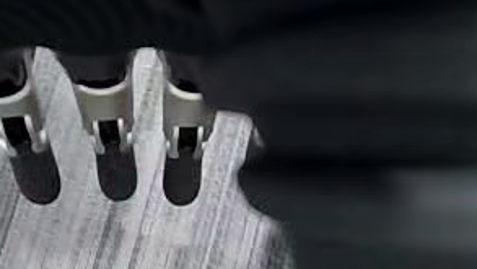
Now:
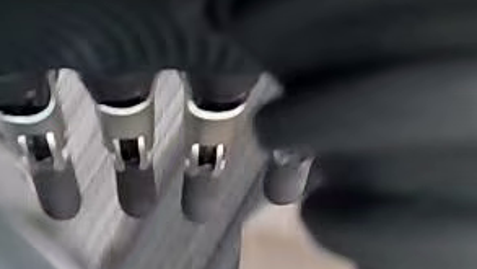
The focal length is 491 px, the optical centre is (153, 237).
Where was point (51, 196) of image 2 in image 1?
on the gripper
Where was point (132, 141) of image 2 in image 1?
on the gripper
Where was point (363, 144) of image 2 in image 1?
on the gripper
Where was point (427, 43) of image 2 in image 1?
on the gripper
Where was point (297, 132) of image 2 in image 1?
on the gripper
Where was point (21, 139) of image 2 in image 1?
on the gripper
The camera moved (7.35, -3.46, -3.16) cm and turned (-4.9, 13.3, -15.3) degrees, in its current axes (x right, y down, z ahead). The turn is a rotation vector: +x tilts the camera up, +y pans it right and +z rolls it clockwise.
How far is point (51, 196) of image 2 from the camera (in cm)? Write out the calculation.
In image 1: it moves with the camera, so can't triangulate
Depth ≈ 15.7 cm
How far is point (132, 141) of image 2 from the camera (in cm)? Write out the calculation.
In image 1: it moves with the camera, so can't triangulate
Depth ≈ 14.0 cm
